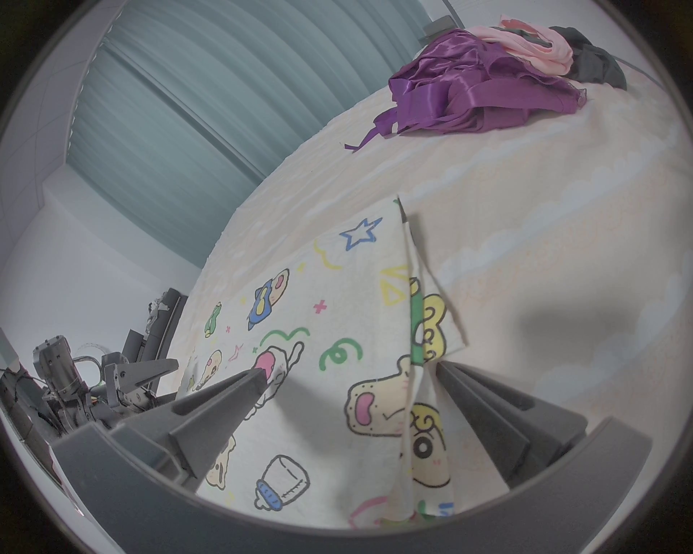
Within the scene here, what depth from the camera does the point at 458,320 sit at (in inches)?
3.12

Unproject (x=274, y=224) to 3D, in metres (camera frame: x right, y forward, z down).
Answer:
(-0.136, 0.334, -0.100)

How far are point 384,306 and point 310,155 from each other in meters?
0.605

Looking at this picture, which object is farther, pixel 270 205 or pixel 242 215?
pixel 242 215

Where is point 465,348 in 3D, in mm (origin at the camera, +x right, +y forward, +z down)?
(53, 71, 31)

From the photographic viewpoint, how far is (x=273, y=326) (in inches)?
4.56

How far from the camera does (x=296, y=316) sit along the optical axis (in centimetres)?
10.8

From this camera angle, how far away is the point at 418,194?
0.441 feet

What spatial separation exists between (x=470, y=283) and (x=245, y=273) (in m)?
0.319

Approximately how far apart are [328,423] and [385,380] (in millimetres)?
32

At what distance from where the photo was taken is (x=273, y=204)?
0.443 metres

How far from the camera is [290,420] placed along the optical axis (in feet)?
0.257

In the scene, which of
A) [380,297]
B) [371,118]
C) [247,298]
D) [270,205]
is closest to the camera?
[380,297]

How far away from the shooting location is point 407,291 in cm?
8.6

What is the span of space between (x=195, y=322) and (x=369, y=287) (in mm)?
522

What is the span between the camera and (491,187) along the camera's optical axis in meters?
0.097

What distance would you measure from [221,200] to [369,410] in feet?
6.270

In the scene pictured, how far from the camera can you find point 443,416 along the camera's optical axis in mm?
61

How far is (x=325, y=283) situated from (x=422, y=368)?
6.8 cm

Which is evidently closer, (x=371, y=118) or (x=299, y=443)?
(x=299, y=443)

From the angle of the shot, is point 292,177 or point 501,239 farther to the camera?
point 292,177

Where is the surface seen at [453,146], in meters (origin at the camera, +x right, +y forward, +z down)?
(0.100, 0.136, -0.122)

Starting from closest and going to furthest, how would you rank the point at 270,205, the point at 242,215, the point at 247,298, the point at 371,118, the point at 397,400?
the point at 397,400, the point at 247,298, the point at 371,118, the point at 270,205, the point at 242,215
